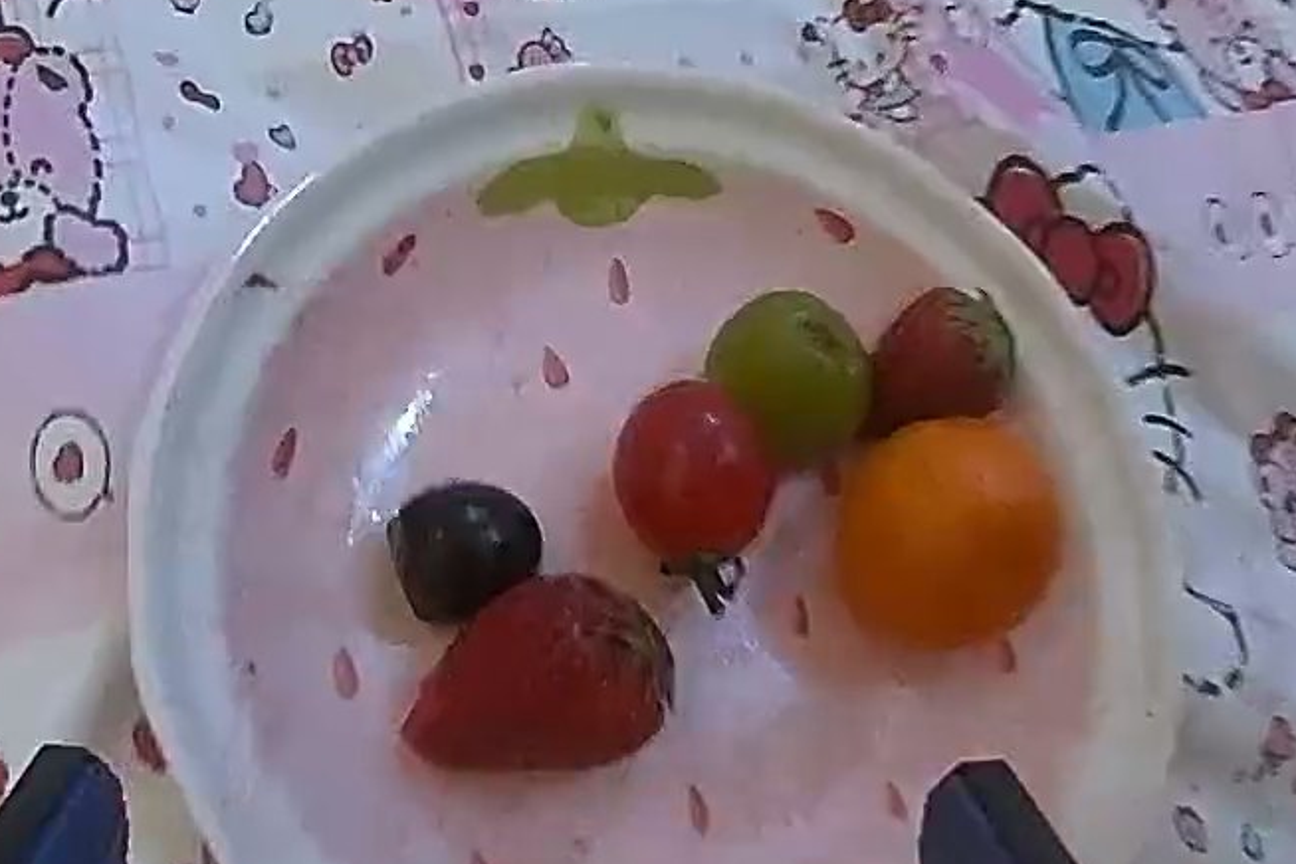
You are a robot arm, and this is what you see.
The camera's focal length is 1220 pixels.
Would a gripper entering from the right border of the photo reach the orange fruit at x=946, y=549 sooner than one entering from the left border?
yes
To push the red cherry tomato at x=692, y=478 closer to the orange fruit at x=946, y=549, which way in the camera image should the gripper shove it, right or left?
right
